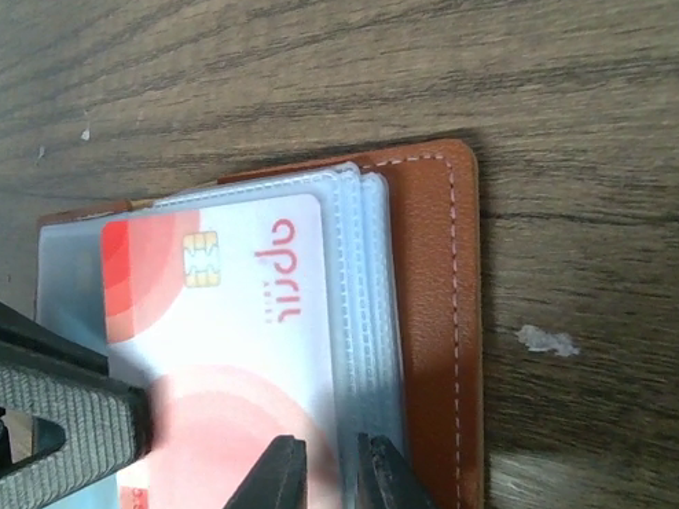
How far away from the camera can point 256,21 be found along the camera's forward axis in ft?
0.43

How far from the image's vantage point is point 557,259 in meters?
0.09

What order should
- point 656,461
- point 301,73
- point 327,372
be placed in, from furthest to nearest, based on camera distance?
point 301,73
point 327,372
point 656,461

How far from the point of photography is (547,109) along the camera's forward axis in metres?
0.09

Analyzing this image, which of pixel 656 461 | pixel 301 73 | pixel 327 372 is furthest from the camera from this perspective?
pixel 301 73

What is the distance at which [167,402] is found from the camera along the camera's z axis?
0.11 metres

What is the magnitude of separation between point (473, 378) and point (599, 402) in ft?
0.06

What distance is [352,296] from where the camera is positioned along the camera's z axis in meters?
0.10

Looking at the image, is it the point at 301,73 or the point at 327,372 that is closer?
the point at 327,372

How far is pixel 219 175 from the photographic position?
136 mm

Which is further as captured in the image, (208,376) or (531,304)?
(208,376)

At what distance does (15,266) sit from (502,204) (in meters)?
0.19

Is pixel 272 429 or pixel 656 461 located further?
pixel 272 429

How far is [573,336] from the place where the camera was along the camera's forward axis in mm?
83

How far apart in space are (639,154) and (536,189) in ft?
0.05

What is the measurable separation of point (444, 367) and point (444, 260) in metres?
0.02

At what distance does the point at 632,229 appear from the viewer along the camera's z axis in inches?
3.13

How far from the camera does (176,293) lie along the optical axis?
0.11 metres

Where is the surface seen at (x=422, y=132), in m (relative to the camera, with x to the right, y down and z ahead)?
(0.015, -0.023, 0.102)

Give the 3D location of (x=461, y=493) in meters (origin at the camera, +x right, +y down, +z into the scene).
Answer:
(0.020, 0.040, 0.088)

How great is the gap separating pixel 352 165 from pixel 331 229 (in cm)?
1.2

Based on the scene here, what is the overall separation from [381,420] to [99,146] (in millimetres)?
132

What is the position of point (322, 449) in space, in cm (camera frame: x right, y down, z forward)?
(-0.3, 3.6, 9.7)
